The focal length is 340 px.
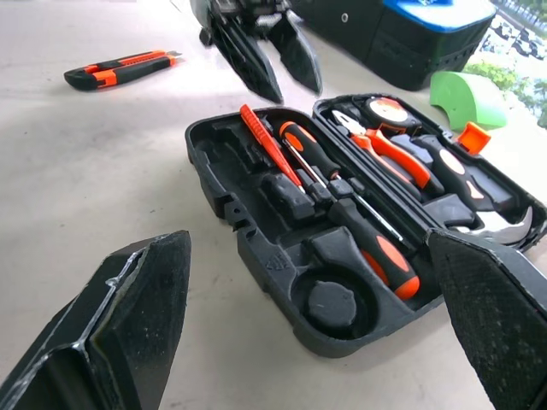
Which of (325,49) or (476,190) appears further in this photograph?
(325,49)

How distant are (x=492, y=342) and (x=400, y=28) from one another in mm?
483

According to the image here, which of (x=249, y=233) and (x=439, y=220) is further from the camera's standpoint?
(x=439, y=220)

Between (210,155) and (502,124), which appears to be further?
(502,124)

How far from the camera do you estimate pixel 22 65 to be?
0.39 meters

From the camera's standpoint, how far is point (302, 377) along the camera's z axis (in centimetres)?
19.9

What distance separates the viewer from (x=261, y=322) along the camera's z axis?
218 millimetres

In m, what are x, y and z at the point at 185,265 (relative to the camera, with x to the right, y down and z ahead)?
(-0.024, 0.017, 0.097)

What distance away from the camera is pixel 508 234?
0.29m

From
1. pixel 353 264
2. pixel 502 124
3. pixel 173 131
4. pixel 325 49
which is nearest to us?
pixel 353 264

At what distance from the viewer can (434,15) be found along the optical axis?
452 millimetres

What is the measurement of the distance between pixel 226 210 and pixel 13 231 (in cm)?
15.2

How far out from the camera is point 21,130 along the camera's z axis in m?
0.31

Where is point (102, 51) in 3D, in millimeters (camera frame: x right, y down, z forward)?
(-216, -204, 435)

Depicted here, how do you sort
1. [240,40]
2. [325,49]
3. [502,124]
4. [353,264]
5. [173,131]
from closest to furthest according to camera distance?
[353,264] < [240,40] < [173,131] < [502,124] < [325,49]

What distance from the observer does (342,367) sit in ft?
0.68

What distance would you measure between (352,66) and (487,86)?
19.1 centimetres

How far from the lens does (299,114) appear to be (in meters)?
0.36

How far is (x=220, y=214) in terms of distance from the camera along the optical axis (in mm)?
267

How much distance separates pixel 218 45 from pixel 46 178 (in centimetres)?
18.7

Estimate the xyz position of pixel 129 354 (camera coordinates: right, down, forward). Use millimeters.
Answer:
(-26, 27, 62)

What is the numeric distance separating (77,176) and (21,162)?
0.165ft

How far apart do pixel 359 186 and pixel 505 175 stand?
17.0cm
